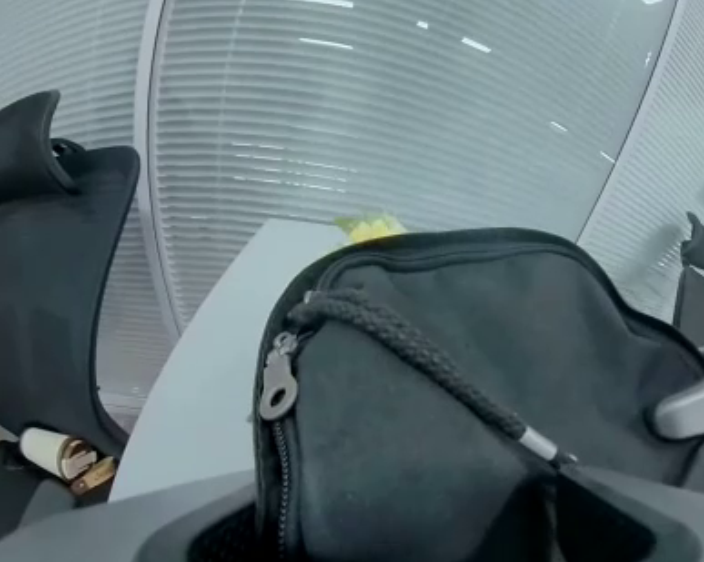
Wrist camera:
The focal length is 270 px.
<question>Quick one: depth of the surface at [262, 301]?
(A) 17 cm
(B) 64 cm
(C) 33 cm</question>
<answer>(C)</answer>
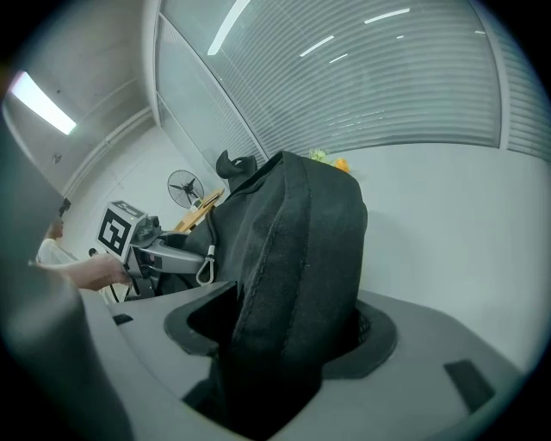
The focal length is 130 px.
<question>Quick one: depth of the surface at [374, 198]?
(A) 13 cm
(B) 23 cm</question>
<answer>(B)</answer>
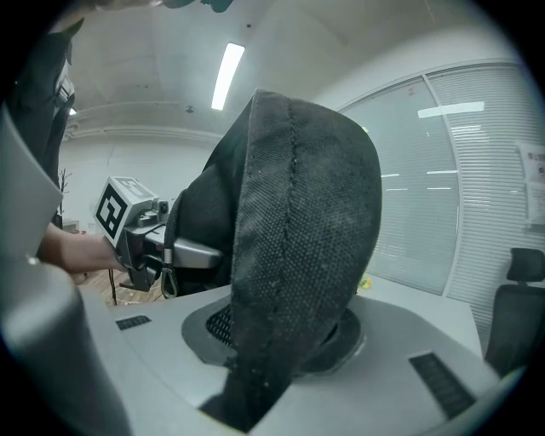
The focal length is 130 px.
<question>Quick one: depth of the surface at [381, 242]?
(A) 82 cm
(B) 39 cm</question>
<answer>(A)</answer>
